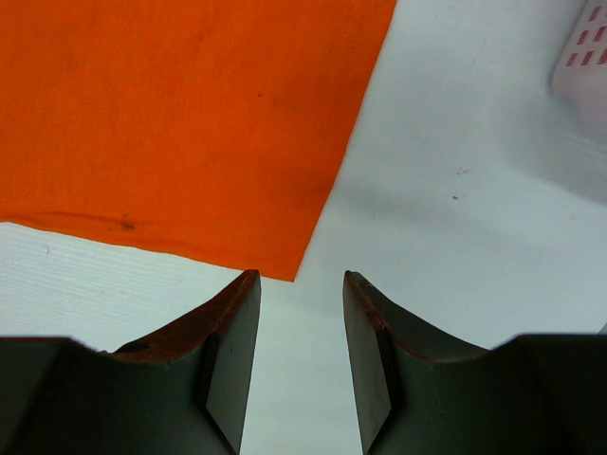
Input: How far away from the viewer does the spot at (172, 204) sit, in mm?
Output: 219 millimeters
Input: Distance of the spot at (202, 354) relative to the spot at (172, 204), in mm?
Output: 164 millimeters
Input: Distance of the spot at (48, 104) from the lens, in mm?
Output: 189 millimeters
